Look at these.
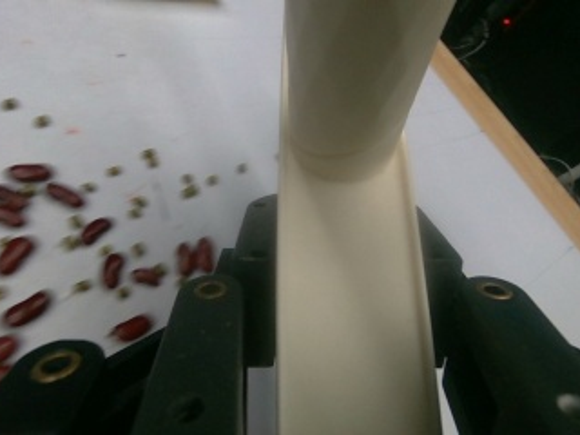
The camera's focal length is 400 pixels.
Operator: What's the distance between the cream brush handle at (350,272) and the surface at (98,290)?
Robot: 11.9 centimeters
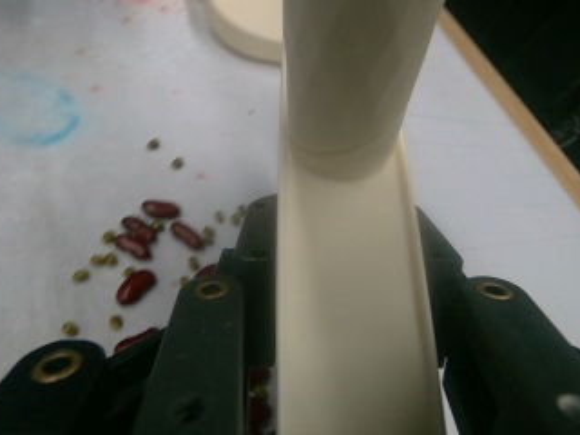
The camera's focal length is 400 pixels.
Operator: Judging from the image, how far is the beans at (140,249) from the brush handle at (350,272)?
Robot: 10.9 centimeters
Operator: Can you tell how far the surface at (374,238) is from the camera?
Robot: 8.2 centimeters
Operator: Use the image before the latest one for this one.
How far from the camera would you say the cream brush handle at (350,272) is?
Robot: 7.8 centimeters
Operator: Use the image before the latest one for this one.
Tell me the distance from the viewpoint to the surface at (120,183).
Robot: 18.4 centimeters
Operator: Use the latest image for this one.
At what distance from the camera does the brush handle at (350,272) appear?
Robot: 7.8 centimeters
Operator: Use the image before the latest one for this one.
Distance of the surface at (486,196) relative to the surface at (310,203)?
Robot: 25.7 centimeters
